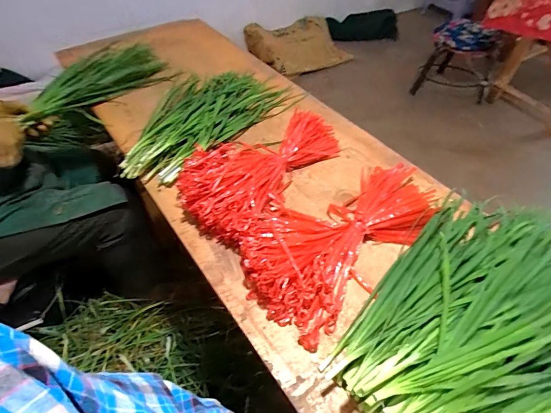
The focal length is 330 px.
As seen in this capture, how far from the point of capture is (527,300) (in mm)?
403

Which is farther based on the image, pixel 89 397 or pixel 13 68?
pixel 13 68

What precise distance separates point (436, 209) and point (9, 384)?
567 mm

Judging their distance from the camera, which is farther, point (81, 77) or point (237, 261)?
point (81, 77)

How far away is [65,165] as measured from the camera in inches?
35.21

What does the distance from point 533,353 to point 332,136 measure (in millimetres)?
465

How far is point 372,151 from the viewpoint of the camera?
0.706 m

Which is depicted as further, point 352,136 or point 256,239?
point 352,136

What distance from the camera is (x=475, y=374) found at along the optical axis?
1.120ft

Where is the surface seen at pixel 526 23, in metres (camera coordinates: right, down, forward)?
(1.000, -0.727, 1.327)

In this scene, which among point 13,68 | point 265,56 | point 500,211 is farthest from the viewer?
point 265,56

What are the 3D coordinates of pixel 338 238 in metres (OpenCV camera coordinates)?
(0.095, 0.049, 0.508)

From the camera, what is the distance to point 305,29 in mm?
2141

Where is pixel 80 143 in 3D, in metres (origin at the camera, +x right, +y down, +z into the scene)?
(-0.633, -0.205, 1.083)

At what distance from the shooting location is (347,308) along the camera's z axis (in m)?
0.472

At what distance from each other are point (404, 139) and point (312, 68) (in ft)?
2.213

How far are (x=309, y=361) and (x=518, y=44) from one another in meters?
1.917

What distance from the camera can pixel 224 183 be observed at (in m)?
0.541

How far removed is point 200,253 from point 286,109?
1.393 ft

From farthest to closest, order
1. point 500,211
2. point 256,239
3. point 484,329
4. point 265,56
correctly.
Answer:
point 265,56 > point 500,211 > point 256,239 > point 484,329

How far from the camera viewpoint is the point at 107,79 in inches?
28.93

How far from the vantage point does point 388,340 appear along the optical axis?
0.389 m

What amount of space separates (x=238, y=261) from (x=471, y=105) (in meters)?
1.841
